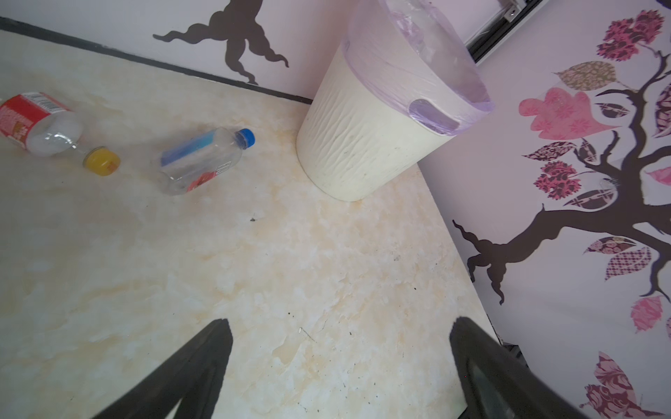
To line up with the gripper, the blue-capped bottle must be moved to the right in this image.
The displacement taking the blue-capped bottle at pixel (189, 164) to the blue cap at pixel (245, 133), expressed in the camera's left/right, up/down and forward/back, is 7.5 cm right, 5.8 cm up and 3.8 cm forward.
To reach the yellow cap at pixel (101, 160), the blue cap at pixel (245, 133) would have to move horizontally in the image, toward the left.
The horizontal direction the yellow cap at pixel (101, 160) must move in the image to reach the blue label is right.
versus the blue cap at pixel (245, 133), the yellow cap at pixel (101, 160) in camera depth: closer
